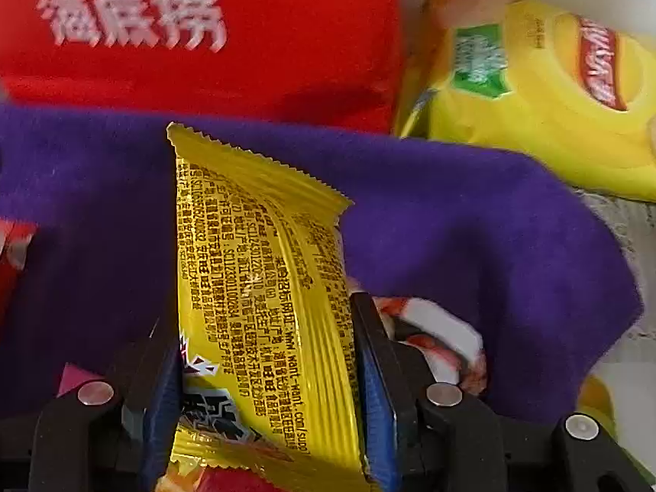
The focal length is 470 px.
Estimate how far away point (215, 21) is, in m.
0.174
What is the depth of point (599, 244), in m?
0.161
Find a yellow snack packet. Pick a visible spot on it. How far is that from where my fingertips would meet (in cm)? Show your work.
Where the fingertips would meet: pixel (274, 315), depth: about 12.9 cm
Yellow snack packet: pixel (266, 325), depth: about 9.1 cm
Ahead = object depth - fingertip depth = 9.1 - 12.9 = -3.8 cm
Right of the fingertips: about -0.2 cm
Down from the fingertips: about -0.9 cm
Total distance = sqrt(ahead^2 + right^2 + down^2) = sqrt((-3.8)^2 + (-0.2)^2 + (-0.9)^2) = 3.9 cm
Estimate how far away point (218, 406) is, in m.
0.086
